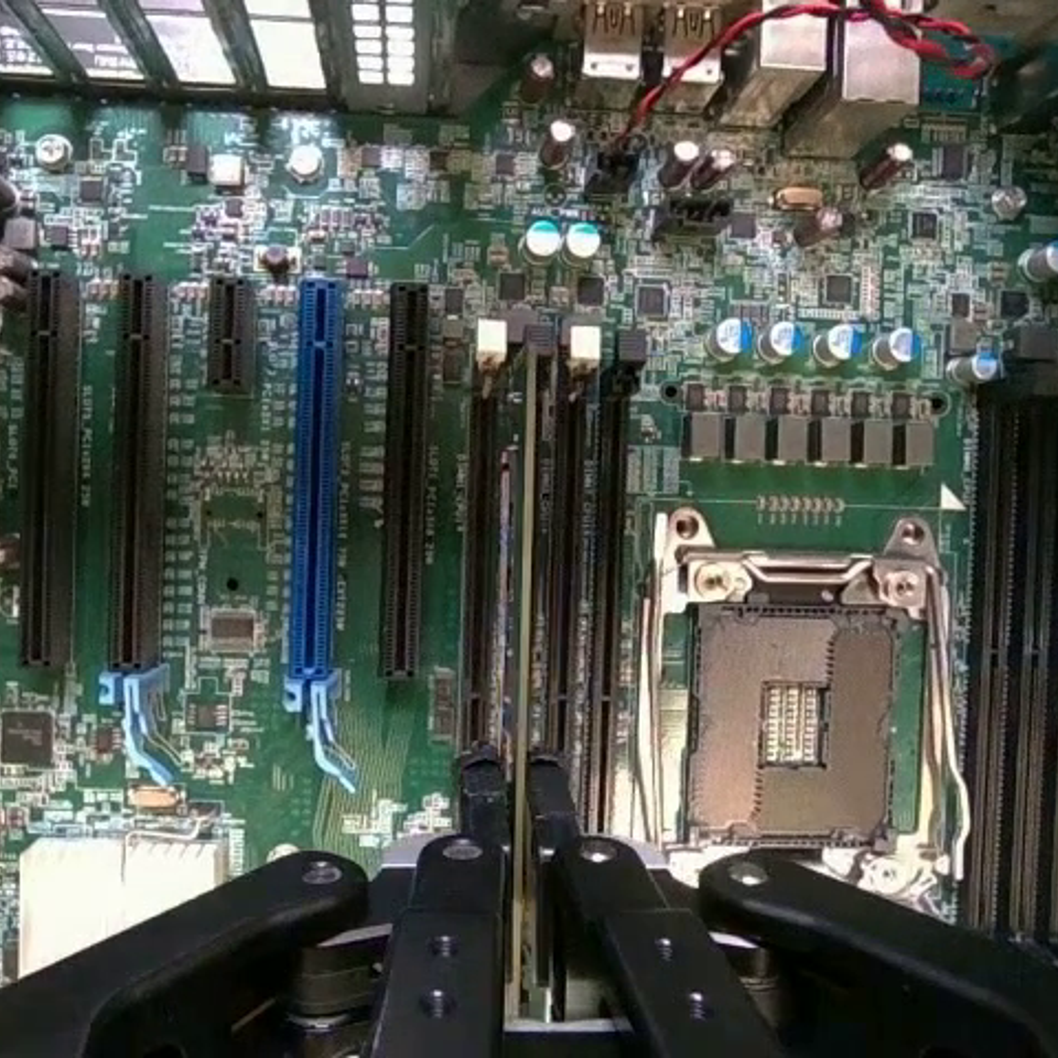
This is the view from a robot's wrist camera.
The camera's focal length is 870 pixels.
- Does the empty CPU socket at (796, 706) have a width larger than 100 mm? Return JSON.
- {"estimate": false}
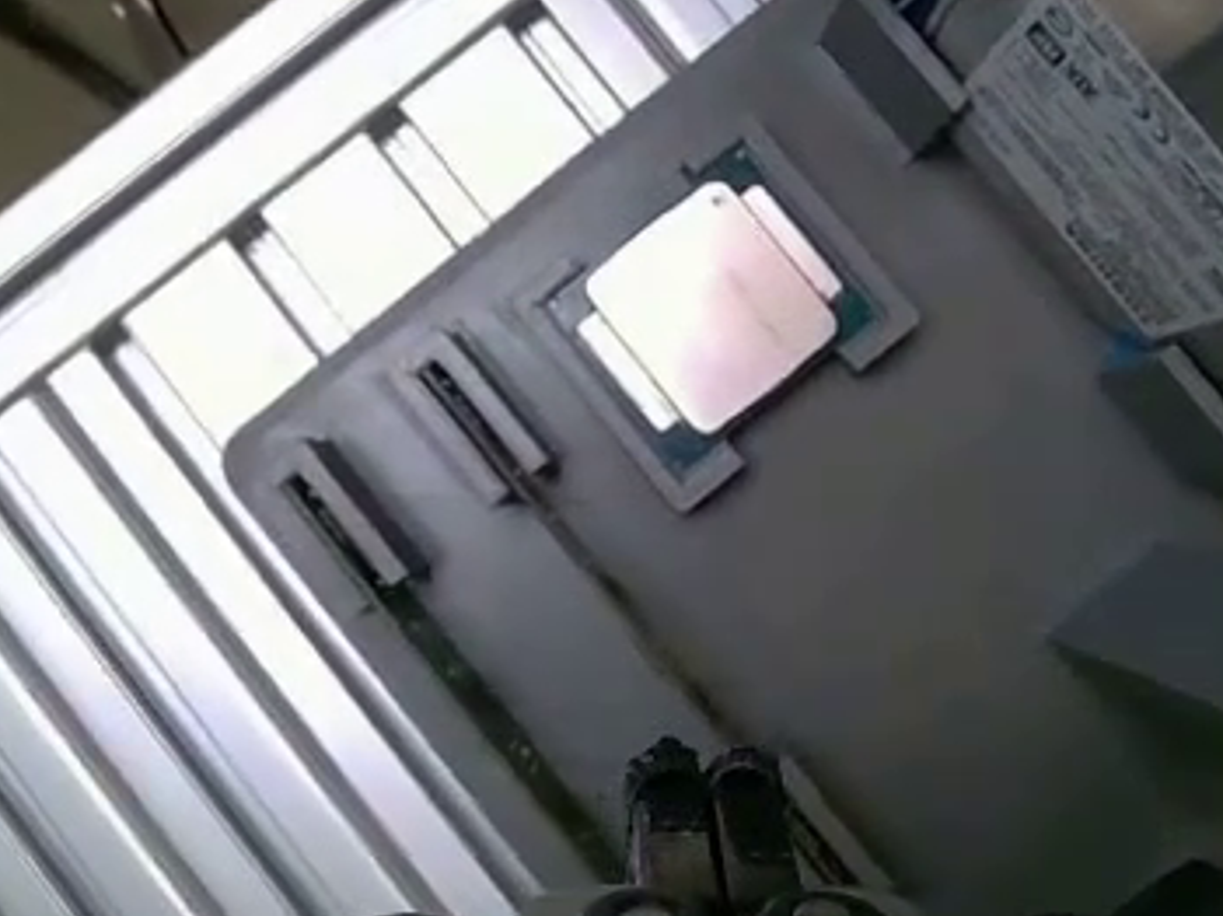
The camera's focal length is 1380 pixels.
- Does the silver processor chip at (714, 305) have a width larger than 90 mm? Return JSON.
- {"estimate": false}
